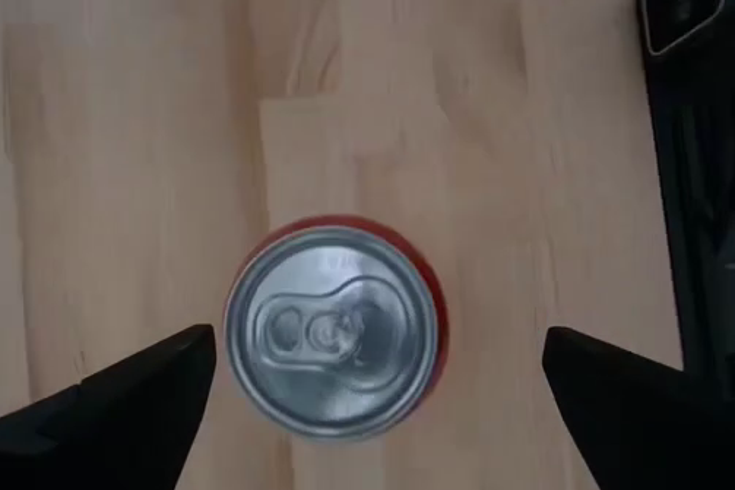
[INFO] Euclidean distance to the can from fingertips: 1.6 cm
